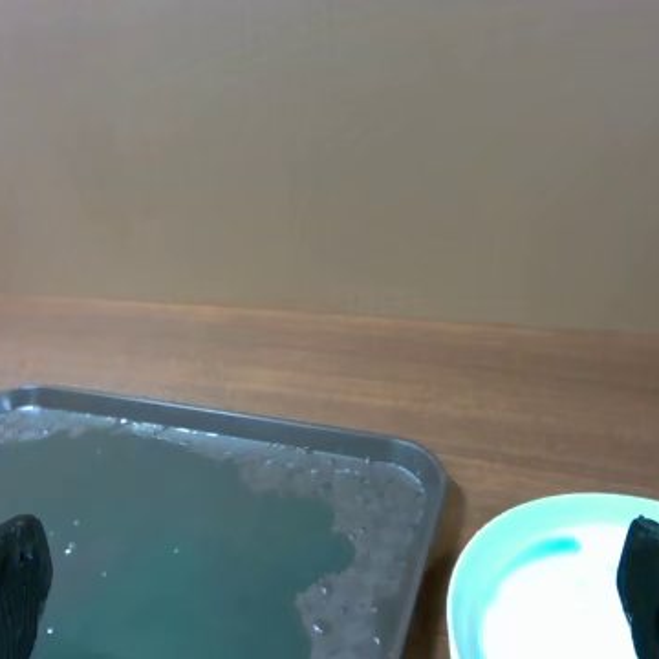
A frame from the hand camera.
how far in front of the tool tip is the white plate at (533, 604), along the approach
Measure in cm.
14.1 cm.
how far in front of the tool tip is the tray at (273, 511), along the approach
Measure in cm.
22.3 cm.
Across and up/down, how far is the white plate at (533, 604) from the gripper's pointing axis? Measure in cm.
Right by 9.9 cm; down by 17.9 cm.
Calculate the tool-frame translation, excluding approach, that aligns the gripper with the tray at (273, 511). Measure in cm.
Left by 4.1 cm; down by 19.3 cm.
